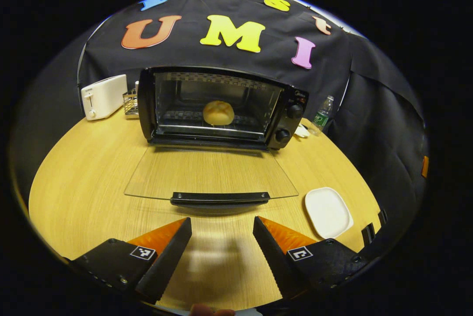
| spatial distance the small white plate near (x=325, y=205) to the round bread bun near (x=218, y=113) | 30.0 cm |
| true width of the round bread bun near (x=218, y=113) | 6.4 cm |
| less depth (the round bread bun near (x=218, y=113) vs the handle near (x=191, y=200)) | The handle |
| sensor-to-small white plate near (x=325, y=205) distance | 21.5 cm |
